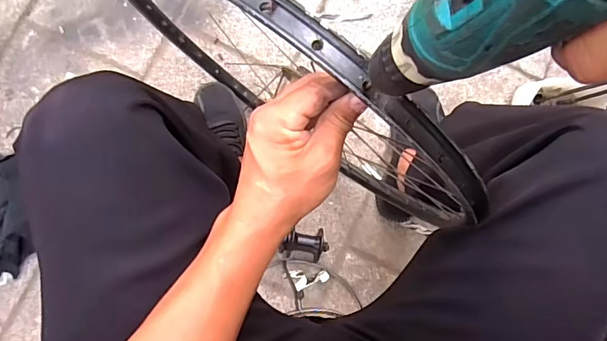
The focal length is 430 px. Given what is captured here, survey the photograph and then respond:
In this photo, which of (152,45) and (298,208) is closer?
(298,208)

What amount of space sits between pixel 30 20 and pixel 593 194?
0.921 meters

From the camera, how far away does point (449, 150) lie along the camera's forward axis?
14.13 inches

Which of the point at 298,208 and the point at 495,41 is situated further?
the point at 298,208

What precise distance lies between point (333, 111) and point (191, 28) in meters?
0.620

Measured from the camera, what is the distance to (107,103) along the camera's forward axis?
34.0 cm

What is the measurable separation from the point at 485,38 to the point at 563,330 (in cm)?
36.4

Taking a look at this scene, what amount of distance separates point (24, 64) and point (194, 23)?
322 mm

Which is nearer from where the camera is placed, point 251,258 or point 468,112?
point 251,258

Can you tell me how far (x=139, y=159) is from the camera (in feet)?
1.158

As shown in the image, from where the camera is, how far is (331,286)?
0.869 metres

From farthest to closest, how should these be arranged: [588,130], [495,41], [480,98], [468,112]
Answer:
[480,98], [468,112], [588,130], [495,41]

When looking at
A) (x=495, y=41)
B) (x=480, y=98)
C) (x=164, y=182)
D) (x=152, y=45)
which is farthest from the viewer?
(x=480, y=98)

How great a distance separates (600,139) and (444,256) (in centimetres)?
18.9

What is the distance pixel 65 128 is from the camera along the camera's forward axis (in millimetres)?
333

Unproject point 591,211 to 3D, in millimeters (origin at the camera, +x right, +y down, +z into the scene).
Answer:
(268, 37, 410)

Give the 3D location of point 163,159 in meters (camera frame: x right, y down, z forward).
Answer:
(-0.120, -0.010, 0.371)

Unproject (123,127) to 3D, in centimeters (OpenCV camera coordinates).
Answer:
(-14.3, -3.5, 34.3)

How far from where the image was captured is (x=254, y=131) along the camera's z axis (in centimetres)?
32.2

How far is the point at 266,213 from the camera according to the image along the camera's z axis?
0.326m

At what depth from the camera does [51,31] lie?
792 mm

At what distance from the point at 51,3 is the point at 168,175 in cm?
64.2

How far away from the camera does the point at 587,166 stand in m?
0.406
